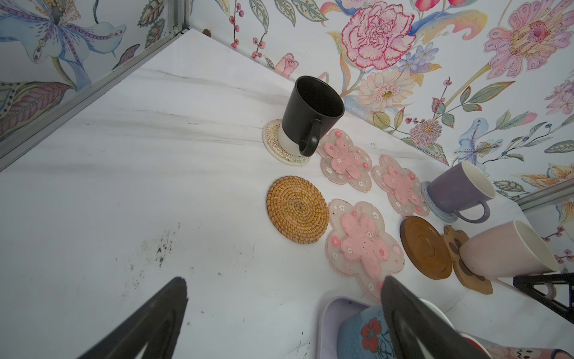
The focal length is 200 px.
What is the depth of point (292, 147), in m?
0.354
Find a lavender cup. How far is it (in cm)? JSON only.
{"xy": [461, 190], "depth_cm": 41.8}
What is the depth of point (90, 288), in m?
0.185
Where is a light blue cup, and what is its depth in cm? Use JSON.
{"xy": [363, 340], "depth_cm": 19.1}
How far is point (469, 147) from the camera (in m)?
0.625
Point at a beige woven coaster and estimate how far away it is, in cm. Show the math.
Position in the image: (297, 210)
Endpoints: (270, 187), (324, 231)
Apparent span = √((324 - 270)² + (231 - 187)²) = 70 px
Actual span ≈ 10.6 cm
Distance = focal length × actual span / apparent span = 200 × 10.6 / 70 = 30.3 cm
